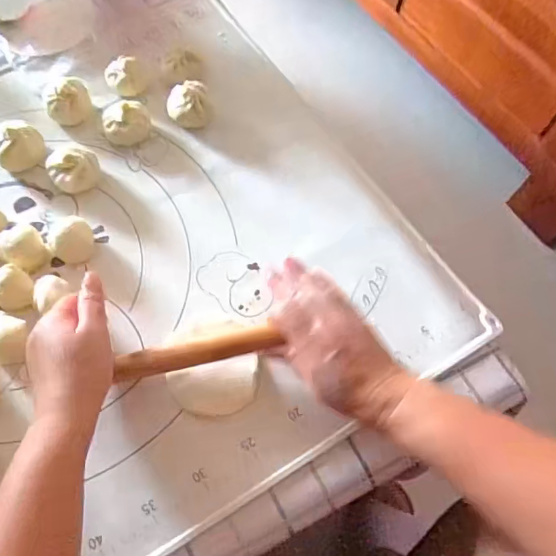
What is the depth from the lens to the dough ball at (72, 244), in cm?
47.2
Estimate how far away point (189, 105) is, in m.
0.511
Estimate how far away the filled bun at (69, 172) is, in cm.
49.8
